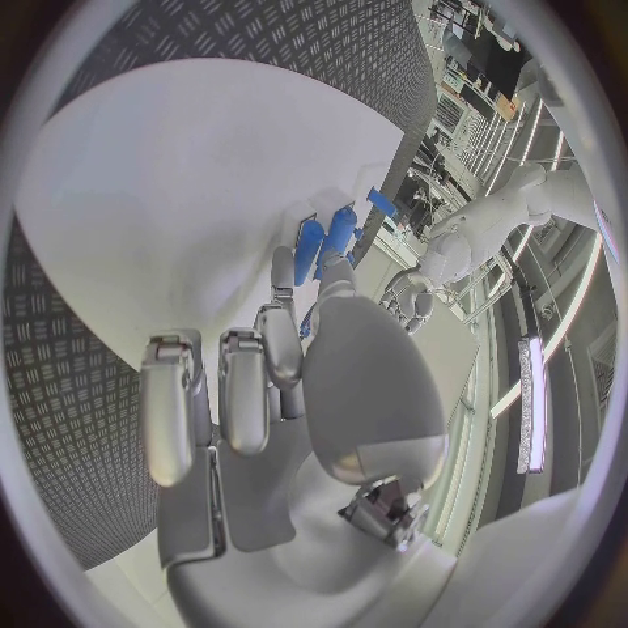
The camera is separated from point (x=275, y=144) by 68 mm.
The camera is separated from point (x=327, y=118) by 81 mm.
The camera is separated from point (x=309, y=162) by 95 mm.
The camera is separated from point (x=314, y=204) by 122 mm.
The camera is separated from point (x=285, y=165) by 82 mm.
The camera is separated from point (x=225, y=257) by 86 mm.
